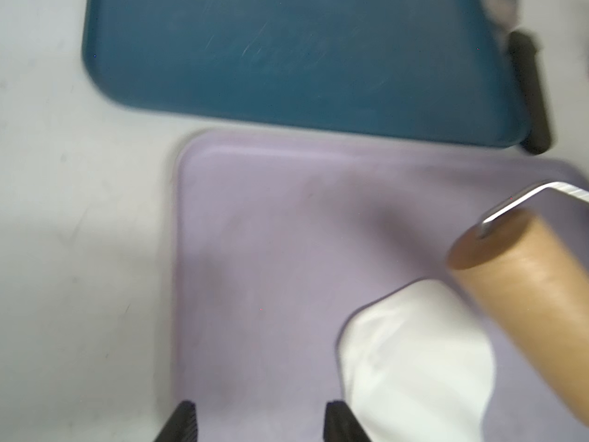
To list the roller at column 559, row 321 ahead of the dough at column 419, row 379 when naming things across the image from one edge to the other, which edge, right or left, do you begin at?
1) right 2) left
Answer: 1)
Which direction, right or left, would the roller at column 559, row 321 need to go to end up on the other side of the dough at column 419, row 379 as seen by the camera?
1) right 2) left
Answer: 2)
